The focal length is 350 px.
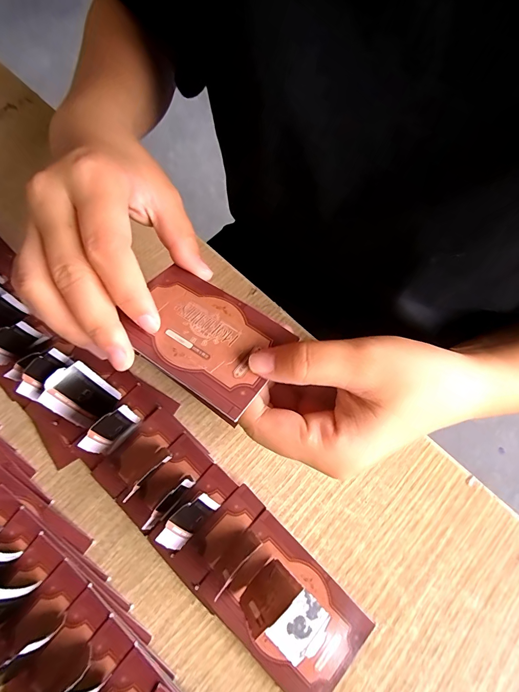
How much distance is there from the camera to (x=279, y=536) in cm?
19.8

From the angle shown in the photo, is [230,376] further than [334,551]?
No

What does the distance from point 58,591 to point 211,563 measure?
8.2cm

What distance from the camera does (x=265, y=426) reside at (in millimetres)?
147

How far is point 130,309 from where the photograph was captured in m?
0.15

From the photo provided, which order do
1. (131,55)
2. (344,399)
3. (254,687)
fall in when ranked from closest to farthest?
(344,399) → (254,687) → (131,55)

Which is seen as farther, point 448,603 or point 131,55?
point 131,55

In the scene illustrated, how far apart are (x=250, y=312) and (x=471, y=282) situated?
0.12m

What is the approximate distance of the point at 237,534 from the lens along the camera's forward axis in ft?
0.65

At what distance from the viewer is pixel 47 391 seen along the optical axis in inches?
7.44

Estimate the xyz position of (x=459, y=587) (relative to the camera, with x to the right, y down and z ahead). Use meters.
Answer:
(0.114, 0.138, 0.197)

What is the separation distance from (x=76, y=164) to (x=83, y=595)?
21.3 cm

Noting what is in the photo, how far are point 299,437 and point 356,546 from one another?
10.9 centimetres

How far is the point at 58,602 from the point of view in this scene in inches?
7.21

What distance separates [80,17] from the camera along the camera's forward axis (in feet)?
6.68

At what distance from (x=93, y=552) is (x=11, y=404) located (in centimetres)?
11.0

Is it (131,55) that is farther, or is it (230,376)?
(131,55)

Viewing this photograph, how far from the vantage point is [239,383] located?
0.15 metres

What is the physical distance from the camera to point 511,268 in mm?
174

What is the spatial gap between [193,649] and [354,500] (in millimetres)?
118

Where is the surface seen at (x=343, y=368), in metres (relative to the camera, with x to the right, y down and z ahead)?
(0.035, 0.009, 0.143)

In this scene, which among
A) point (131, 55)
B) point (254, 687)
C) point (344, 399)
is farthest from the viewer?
point (131, 55)

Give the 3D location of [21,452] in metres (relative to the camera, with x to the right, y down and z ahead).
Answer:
(-0.151, 0.068, 0.220)
